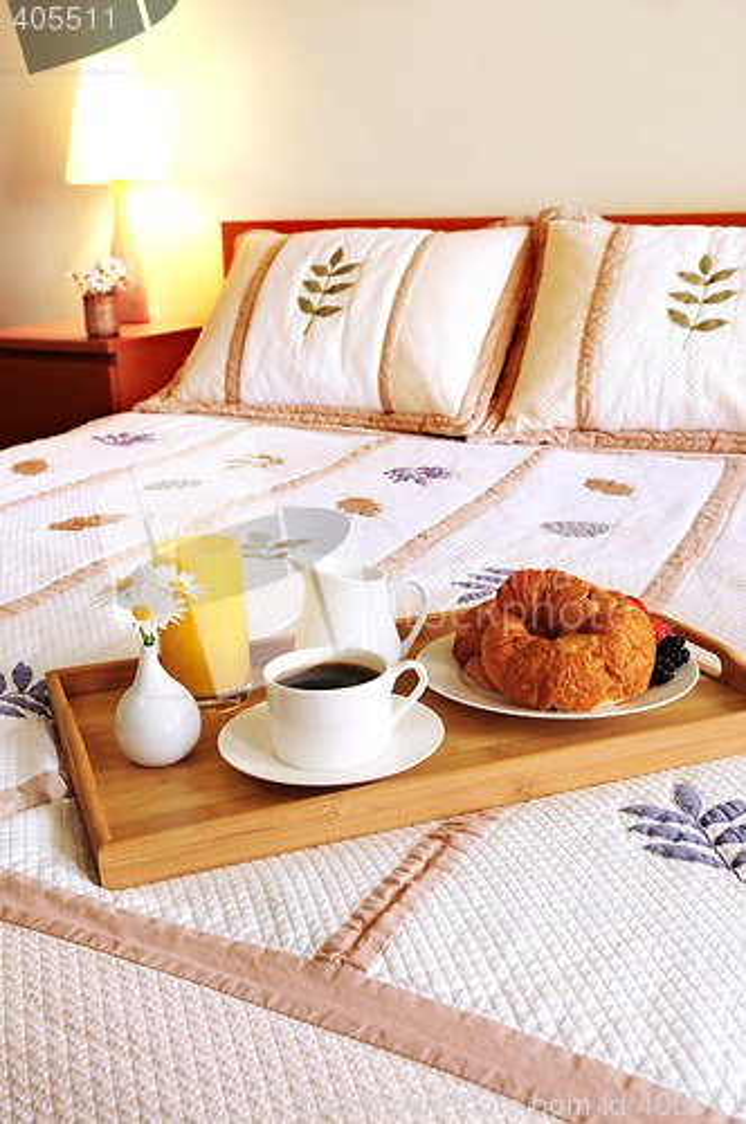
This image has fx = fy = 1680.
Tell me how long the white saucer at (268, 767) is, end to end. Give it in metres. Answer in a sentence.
The physical length of the white saucer at (268, 767) comes to roughly 0.15 m.
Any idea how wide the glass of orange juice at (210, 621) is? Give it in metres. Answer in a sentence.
The glass of orange juice at (210, 621) has a width of 0.06 m.
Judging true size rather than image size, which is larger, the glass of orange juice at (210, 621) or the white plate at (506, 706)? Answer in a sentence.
When the glass of orange juice at (210, 621) is compared to the white plate at (506, 706), the one with the greater longest dimension is the white plate.
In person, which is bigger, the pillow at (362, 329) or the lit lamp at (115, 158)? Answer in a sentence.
Size-wise, of the pillow at (362, 329) and the lit lamp at (115, 158), the bigger one is the pillow.
